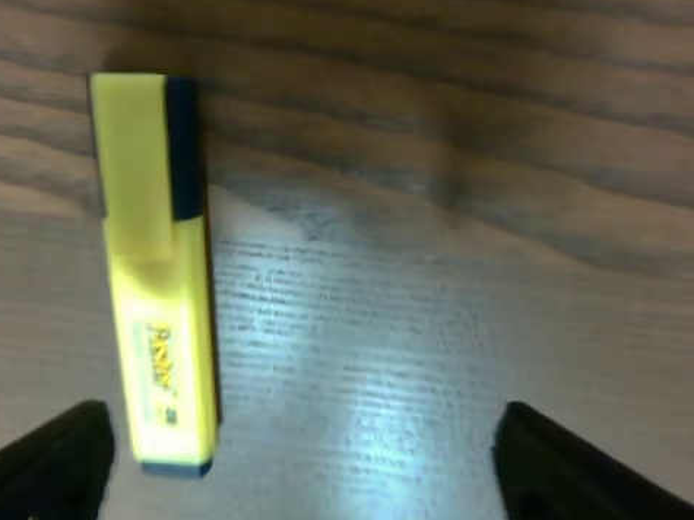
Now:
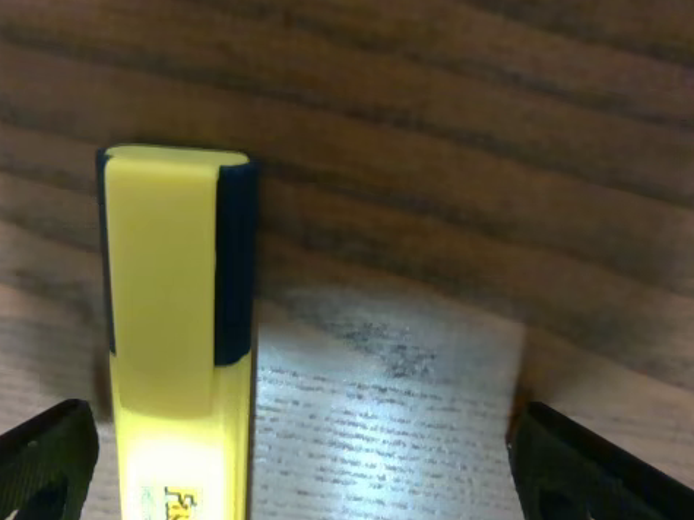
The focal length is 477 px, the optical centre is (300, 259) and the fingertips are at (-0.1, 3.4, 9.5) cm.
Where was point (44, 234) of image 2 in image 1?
[54, 146]
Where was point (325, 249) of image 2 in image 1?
[248, 141]
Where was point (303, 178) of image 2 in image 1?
[228, 91]
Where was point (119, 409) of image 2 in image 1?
[111, 258]
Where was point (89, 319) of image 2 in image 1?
[91, 209]
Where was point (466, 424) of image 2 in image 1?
[368, 277]
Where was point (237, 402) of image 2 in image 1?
[193, 251]
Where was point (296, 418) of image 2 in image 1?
[245, 280]
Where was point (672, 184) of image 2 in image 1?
[502, 82]
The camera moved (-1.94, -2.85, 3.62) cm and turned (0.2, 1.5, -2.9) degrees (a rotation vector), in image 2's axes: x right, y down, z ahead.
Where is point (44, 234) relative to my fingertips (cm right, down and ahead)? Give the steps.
Match in image 1: (54, 146)
Lens distortion: small
With the camera's turn undone = (54, 146) rotated by (-0.2, -1.5, 2.9) degrees = (44, 133)
Disparity in y = 133 - 234 = -101 px
Pixels from centre = 133 - 259 = -126 px
Depth = (focal length * move down - pixels from centre * move ahead) / disparity = (477 * (-2.85) - (-126) * 3.62) / (-101) = (-1359.45 - (-456.12)) / (-101) = -903.33 / (-101) = 8.9 cm
Right of the camera = (x - centre x) * depth / focal length = (44 - 300) * 8.9 / 477 = -4.8 cm
Down from the camera = (y - centre y) * depth / focal length = (234 - 259) * 8.9 / 477 = -0.5 cm
From the fingertips = (right, down, depth) - fingertips = (-4.8, -0.5, 8.9) - (-0.1, 3.4, 9.5) = (-4.7, -3.9, -0.6) cm
Between the fingers? no
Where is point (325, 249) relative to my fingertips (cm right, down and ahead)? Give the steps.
Match in image 1: (248, 141)
Lens distortion: small
With the camera's turn undone = (248, 141) rotated by (-0.2, -1.5, 2.9) degrees = (241, 140)
Disparity in y = 140 - 249 = -109 px
Pixels from centre = 140 - 259 = -119 px
Depth = (focal length * move down - pixels from centre * move ahead) / disparity = (477 * (-2.85) - (-119) * 3.62) / (-109) = (-1359.45 - (-430.78)) / (-109) = -928.67 / (-109) = 8.5 cm
Right of the camera = (x - centre x) * depth / focal length = (325 - 300) * 8.5 / 477 = 0.4 cm
Down from the camera = (y - centre y) * depth / focal length = (249 - 259) * 8.5 / 477 = -0.2 cm
From the fingertips = (right, down, depth) - fingertips = (0.4, -0.2, 8.5) - (-0.1, 3.4, 9.5) = (0.5, -3.6, -1.0) cm
Between the fingers? no
